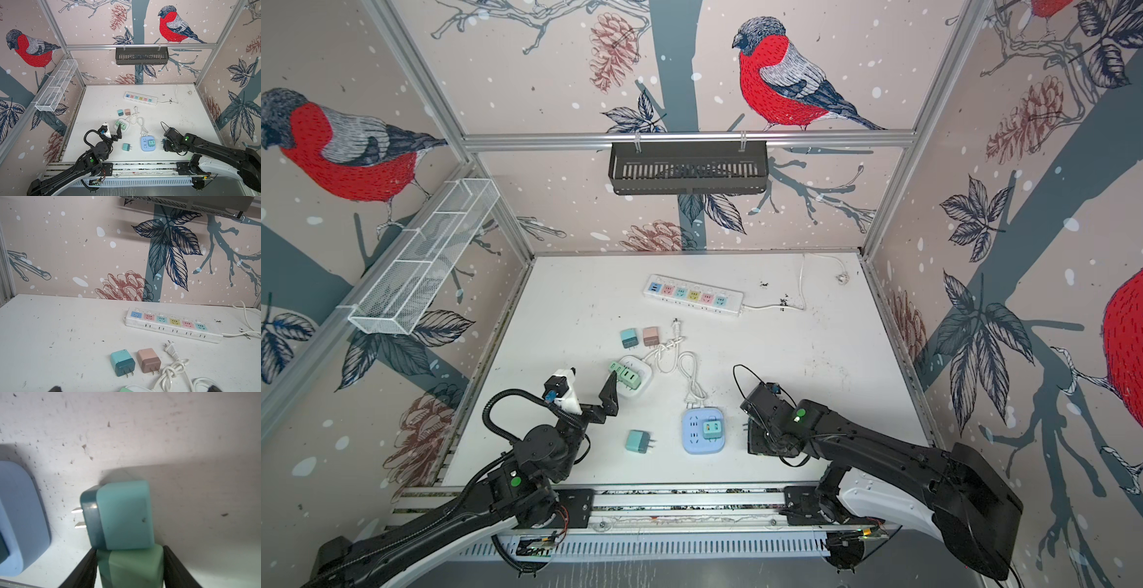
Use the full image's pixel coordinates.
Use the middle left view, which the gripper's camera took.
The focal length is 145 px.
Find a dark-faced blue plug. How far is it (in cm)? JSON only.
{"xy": [122, 364], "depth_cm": 29.8}
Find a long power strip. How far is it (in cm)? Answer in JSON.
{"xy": [171, 324], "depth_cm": 45.3}
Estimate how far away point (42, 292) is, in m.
0.61
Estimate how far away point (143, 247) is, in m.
0.60
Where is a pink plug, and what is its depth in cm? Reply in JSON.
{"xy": [148, 360], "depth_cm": 31.7}
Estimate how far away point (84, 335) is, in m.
0.40
